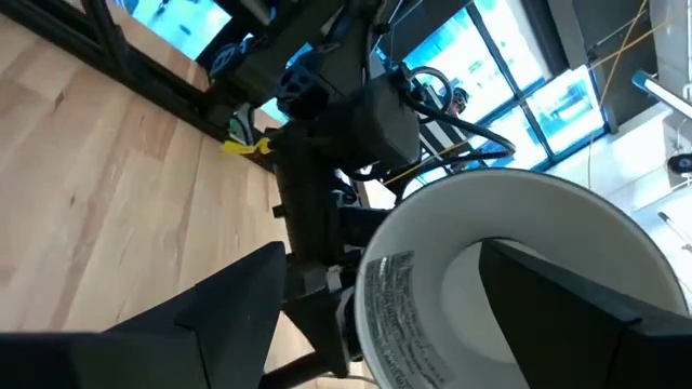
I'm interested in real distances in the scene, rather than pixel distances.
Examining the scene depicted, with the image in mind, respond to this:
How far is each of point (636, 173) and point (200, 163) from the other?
5.216 m

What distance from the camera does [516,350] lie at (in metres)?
0.087

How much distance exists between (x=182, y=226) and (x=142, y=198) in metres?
0.055

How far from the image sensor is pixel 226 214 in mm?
505

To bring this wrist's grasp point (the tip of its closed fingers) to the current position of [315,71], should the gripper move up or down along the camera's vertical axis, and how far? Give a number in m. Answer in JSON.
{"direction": "up", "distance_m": 0.126}

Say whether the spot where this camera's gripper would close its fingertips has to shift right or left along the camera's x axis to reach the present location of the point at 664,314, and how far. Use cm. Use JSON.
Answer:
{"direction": "right", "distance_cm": 4.5}

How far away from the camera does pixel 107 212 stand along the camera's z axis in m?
0.366

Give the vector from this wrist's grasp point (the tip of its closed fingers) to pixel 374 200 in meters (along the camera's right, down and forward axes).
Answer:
(0.053, -0.008, 0.909)

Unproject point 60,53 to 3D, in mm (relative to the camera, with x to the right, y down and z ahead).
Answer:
(-370, -181, 437)

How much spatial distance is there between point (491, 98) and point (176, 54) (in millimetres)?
4064

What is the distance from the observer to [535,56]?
12.379 ft

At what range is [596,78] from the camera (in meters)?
3.897

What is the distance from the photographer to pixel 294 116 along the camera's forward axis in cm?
28.9

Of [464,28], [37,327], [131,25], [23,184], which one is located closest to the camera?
[37,327]

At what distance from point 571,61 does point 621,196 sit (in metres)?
1.820

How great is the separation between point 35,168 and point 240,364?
390 mm

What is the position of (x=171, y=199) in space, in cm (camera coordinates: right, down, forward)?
(-23.0, 0.3, 44.2)

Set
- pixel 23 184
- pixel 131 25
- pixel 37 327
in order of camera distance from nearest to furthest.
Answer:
pixel 37 327 < pixel 23 184 < pixel 131 25

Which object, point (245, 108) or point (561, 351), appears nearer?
point (561, 351)

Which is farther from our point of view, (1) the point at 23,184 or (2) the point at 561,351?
(1) the point at 23,184

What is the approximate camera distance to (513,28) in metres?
3.608

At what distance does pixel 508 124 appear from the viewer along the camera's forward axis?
425.8 cm

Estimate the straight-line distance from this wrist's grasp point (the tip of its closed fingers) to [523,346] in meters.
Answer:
0.044

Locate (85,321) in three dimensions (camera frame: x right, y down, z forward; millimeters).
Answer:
(-229, 107, 296)

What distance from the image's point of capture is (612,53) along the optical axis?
3.716 metres

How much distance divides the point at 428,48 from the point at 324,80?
3.808 metres

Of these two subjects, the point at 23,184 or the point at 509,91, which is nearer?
the point at 23,184
